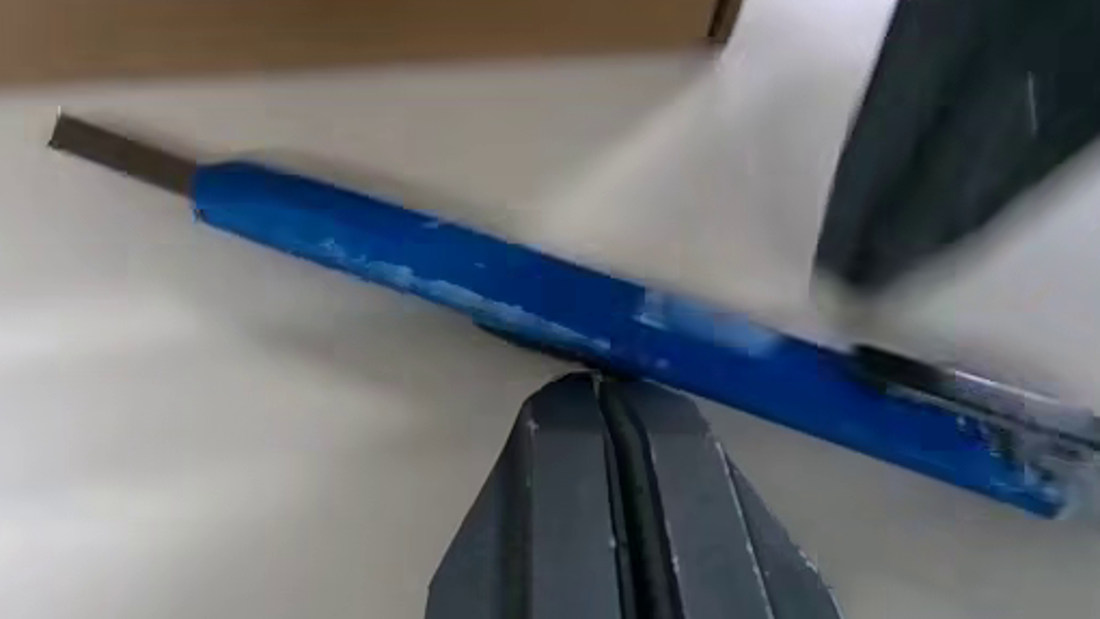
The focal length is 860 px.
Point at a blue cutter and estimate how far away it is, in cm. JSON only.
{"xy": [1023, 449], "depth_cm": 9.3}
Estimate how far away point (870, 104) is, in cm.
9.1
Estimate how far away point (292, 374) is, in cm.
10.6
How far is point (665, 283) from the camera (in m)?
0.12
